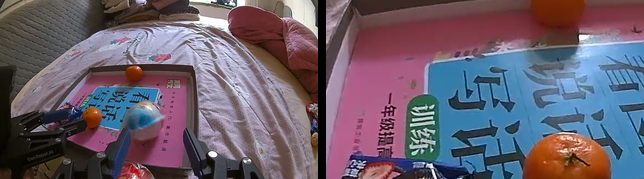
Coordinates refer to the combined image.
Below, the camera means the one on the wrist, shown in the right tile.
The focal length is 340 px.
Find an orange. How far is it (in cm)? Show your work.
Position in the image: (566, 176)
Opposite edges: (522, 175), (611, 175)
Size in the image = 611 − 522 = 89 px
Actual size ≈ 3.8 cm
Distance = focal length × actual size / size in the image = 340 × 3.8 / 89 = 14.5 cm
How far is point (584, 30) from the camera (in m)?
0.251
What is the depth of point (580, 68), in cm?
22.2
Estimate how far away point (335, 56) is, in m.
0.193
